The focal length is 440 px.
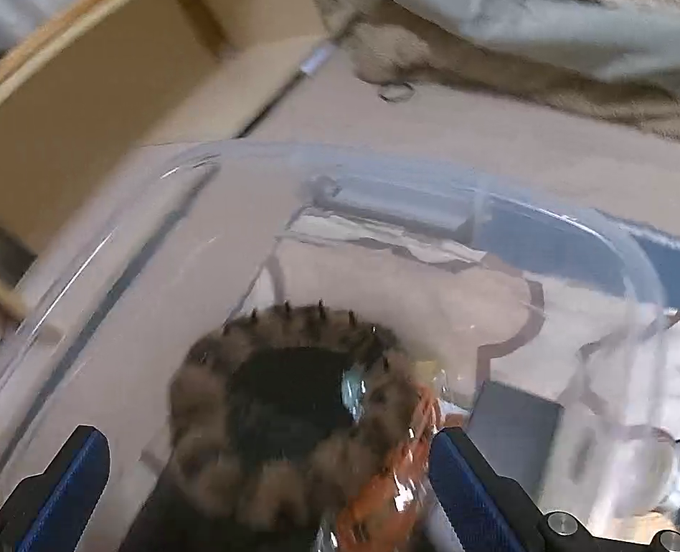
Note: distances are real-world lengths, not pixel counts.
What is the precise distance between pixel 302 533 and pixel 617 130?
55.3 centimetres

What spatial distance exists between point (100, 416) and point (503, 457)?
39.4cm

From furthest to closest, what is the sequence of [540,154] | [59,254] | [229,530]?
[59,254] > [540,154] > [229,530]

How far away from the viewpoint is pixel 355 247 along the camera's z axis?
41.0 centimetres

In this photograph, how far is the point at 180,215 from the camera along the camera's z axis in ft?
1.859

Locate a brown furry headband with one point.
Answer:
(288, 414)

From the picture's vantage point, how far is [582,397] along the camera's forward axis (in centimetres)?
28.5

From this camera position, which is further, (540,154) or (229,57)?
(229,57)

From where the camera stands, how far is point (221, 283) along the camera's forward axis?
461 millimetres

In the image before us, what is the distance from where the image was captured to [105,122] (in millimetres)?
678

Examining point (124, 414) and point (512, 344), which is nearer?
point (512, 344)

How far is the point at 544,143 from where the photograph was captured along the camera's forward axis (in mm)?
475

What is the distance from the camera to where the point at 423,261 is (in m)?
0.382

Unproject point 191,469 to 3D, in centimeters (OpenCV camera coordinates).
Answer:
(-7.7, 10.3, 20.9)

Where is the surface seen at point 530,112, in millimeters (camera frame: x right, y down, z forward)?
(256, -215, 517)

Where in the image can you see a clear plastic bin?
[410,192]

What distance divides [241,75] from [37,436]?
0.683m

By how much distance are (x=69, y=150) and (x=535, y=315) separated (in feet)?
2.387

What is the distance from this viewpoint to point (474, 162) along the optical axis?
482 millimetres
